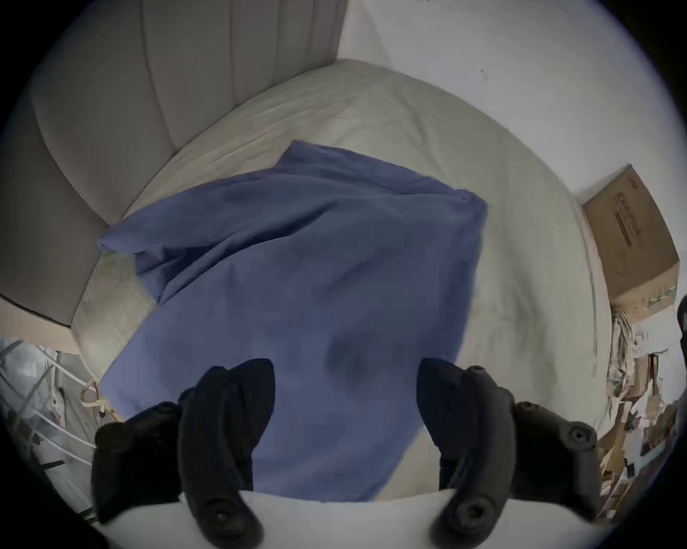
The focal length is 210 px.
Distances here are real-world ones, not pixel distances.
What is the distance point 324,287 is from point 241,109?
1.241 ft

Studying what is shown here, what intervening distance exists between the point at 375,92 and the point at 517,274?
48.4 centimetres

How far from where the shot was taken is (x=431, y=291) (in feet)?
0.633

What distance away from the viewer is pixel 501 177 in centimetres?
31.9

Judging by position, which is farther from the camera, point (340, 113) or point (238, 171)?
point (340, 113)

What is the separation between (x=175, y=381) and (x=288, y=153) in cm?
29.0

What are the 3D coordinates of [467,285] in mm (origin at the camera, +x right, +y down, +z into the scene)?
(137, 12, 204)

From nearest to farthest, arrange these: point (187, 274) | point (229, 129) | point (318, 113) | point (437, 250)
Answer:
point (187, 274) < point (437, 250) < point (229, 129) < point (318, 113)

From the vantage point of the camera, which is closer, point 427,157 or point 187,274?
point 187,274

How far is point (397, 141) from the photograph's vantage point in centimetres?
28.4

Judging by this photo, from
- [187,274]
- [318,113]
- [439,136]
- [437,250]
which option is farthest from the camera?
[439,136]

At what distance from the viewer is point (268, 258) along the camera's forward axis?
0.171 meters

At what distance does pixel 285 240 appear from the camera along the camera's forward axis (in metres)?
0.178

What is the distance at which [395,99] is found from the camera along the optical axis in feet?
1.196

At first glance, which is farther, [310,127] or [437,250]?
[310,127]

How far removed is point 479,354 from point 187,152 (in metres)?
0.467

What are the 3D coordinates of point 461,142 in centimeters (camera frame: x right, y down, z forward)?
(24.8, -28.0, 33.5)

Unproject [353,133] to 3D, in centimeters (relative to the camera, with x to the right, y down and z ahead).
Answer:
(1.4, -21.9, 27.3)

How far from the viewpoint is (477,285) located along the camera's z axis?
20.7cm

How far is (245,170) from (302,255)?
145mm

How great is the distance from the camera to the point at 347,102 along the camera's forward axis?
1.050ft

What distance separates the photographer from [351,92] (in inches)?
13.68

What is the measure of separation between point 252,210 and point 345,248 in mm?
100
